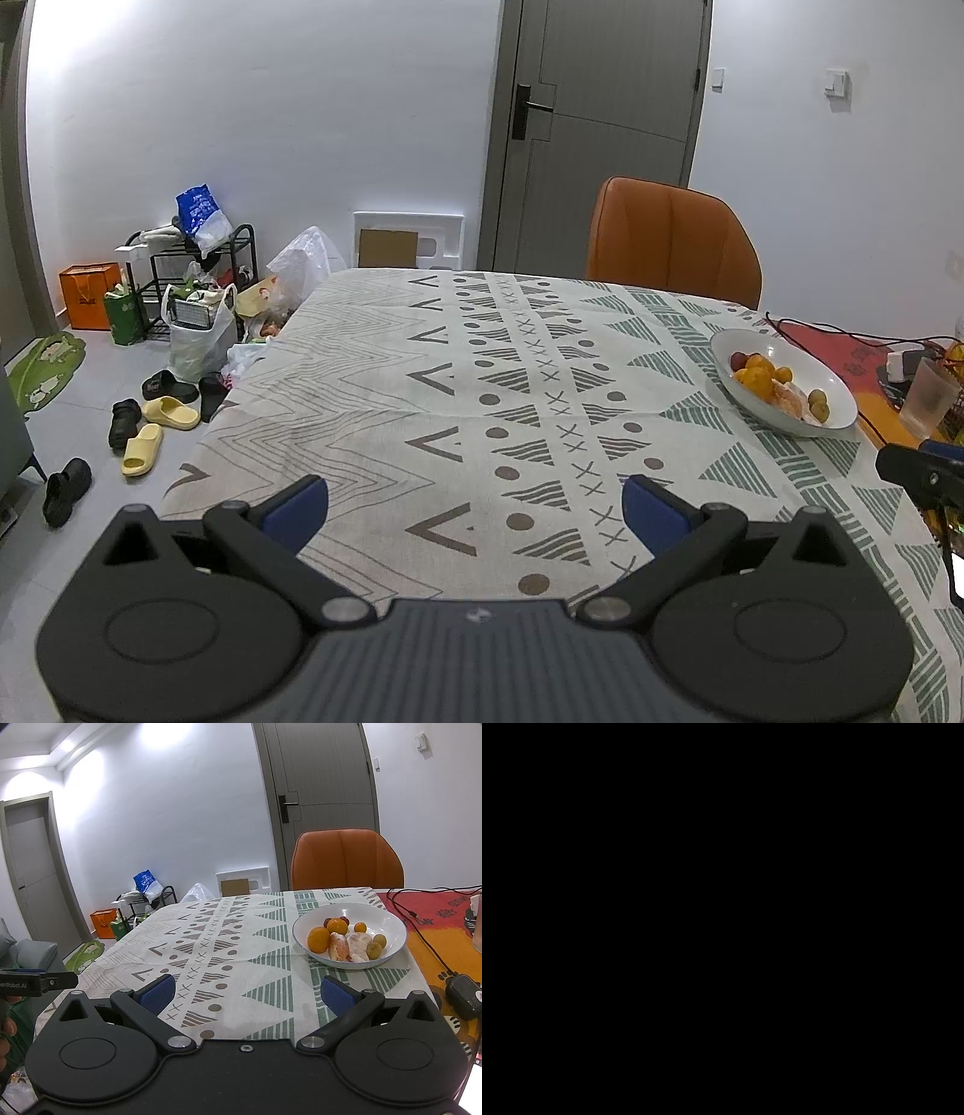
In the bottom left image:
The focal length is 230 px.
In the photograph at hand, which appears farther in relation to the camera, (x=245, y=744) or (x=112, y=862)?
(x=112, y=862)

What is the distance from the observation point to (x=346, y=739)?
1.235 m

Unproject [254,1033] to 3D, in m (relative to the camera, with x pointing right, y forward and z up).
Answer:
(0.017, 0.250, -0.138)

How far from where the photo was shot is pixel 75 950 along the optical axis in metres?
2.360

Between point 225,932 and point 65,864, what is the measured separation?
2.775 meters

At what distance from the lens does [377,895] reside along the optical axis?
19.83 inches

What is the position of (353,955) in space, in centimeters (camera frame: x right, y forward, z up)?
(17.2, 31.4, -5.5)

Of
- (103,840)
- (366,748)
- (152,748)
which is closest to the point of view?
(366,748)

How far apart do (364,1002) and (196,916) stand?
22.73 inches

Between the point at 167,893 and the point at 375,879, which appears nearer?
the point at 375,879

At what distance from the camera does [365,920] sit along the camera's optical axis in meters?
0.403

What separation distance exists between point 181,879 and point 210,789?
87.3 cm

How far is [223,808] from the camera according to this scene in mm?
1717

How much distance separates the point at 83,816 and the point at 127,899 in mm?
1226

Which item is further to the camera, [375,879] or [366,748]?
[366,748]

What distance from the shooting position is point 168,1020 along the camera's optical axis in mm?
290

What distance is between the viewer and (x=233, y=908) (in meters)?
0.630

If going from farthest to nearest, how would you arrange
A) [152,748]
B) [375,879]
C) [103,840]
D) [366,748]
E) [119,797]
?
[103,840], [119,797], [152,748], [366,748], [375,879]

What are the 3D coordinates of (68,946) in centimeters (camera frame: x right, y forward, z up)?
(-218.8, 226.1, -34.5)

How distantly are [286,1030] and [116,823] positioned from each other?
2.452 meters

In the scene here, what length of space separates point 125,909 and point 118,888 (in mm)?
259

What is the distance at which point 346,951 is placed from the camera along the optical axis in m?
0.316

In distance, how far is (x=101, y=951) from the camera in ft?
7.190
